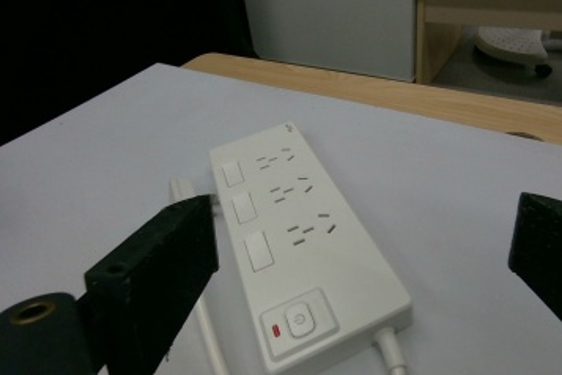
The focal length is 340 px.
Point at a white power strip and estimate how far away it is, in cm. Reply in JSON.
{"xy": [328, 295], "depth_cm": 19.6}
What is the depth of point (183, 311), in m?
0.076
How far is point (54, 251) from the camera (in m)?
0.284
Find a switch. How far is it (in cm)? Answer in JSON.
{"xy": [260, 257], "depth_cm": 22.0}
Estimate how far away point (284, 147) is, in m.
0.305
